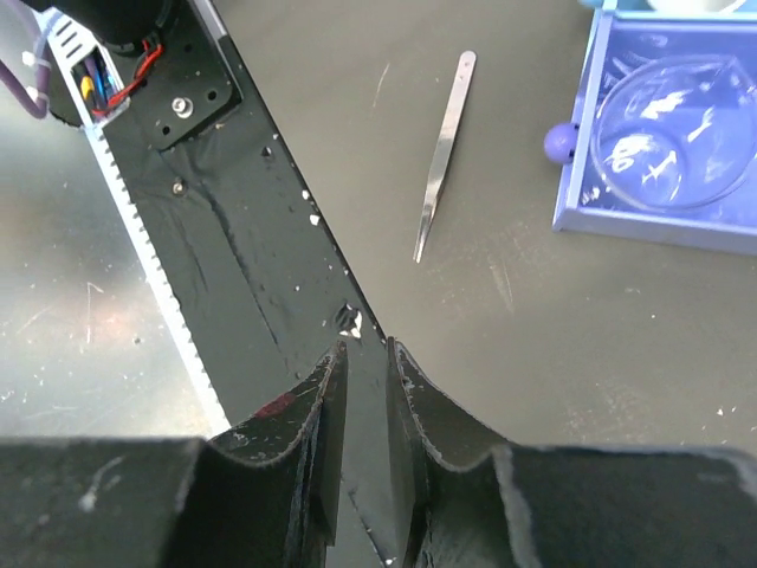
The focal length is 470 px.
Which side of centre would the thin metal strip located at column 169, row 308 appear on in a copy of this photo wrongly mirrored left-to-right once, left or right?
Right
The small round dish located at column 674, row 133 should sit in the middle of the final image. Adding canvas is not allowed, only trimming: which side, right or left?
Left
